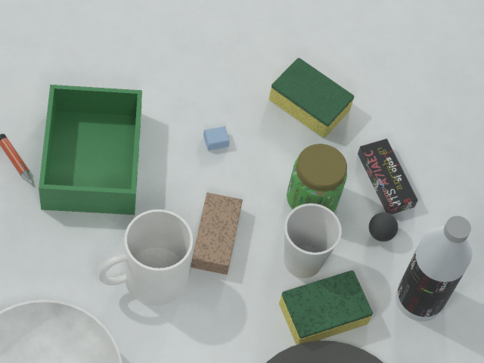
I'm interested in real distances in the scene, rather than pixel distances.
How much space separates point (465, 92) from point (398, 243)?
280mm

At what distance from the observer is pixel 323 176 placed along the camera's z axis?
1.575 m

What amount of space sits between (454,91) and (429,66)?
56mm

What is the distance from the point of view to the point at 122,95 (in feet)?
5.439

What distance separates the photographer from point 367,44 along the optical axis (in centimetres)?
180.6

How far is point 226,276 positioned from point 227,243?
0.044 meters

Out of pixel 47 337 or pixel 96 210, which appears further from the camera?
pixel 96 210

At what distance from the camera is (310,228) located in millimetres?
1594

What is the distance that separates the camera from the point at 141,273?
4.892 feet

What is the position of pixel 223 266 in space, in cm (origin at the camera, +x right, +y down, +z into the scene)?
(-2.4, 11.1, 157.6)

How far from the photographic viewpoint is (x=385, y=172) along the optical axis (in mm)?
1671

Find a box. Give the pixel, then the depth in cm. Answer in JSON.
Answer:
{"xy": [387, 176], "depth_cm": 166.8}

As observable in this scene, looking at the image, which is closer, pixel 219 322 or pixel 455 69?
pixel 219 322

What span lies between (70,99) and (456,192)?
555mm

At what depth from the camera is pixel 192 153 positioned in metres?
1.683

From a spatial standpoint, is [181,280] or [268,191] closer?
[181,280]

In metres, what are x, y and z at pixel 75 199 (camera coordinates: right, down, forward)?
(-0.221, 0.023, 1.591)

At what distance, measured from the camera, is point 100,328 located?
1492 mm

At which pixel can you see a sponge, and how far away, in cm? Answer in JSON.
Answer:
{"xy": [325, 308], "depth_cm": 154.7}
